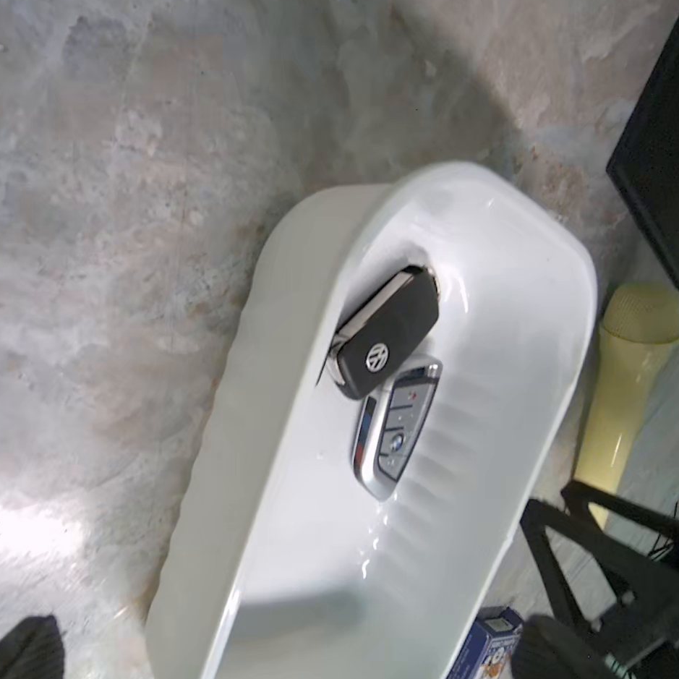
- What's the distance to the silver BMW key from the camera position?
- approx. 24.0 cm
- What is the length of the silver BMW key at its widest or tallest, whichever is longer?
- approx. 6.9 cm
